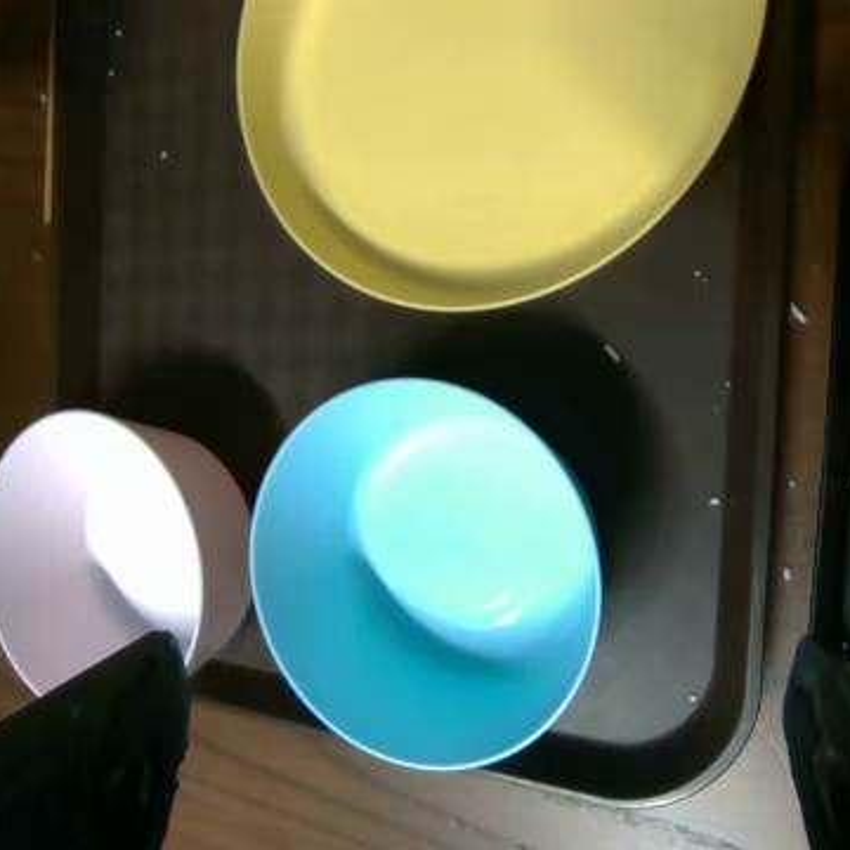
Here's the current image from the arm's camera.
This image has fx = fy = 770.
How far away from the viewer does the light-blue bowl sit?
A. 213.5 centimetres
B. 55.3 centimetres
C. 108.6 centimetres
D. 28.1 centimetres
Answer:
D
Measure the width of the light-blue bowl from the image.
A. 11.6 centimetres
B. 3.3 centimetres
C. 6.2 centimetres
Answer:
A
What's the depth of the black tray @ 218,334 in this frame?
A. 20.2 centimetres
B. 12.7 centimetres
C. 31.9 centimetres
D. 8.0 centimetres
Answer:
C
